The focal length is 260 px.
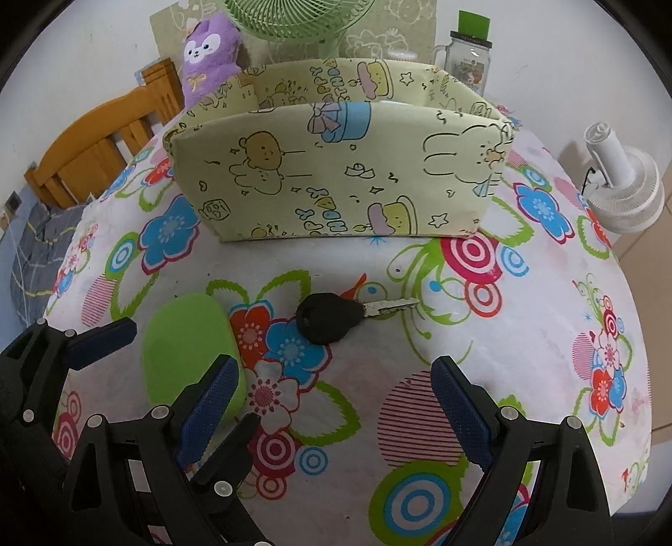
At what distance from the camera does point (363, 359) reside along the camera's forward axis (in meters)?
0.141

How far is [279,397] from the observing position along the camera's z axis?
0.132 m

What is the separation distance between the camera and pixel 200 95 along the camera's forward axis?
0.343 m

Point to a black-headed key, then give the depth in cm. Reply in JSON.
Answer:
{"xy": [332, 321], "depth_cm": 14.9}

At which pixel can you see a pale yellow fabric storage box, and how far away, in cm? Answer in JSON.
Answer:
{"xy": [336, 177], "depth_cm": 12.9}

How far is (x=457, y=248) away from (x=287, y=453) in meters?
0.176

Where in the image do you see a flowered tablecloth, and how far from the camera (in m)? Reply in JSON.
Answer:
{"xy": [525, 345], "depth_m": 0.135}

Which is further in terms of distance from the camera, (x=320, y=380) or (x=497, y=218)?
(x=497, y=218)

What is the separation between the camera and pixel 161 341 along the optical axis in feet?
0.468

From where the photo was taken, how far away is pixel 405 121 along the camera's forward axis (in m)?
0.097

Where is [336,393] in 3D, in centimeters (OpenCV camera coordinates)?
(0.1, 5.8, 13.2)

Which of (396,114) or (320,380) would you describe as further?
(320,380)

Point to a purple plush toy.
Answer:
(210,55)

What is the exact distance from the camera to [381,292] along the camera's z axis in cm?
16.0

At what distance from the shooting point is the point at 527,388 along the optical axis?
0.121 metres

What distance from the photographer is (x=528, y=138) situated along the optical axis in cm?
28.1

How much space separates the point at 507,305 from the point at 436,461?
112 millimetres

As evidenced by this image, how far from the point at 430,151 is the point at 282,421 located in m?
0.161

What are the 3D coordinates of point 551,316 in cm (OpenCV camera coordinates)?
(16.2, 2.1, 14.2)

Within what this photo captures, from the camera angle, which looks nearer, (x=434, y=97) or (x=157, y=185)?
(x=434, y=97)

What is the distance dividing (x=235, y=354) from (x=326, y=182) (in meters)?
0.110
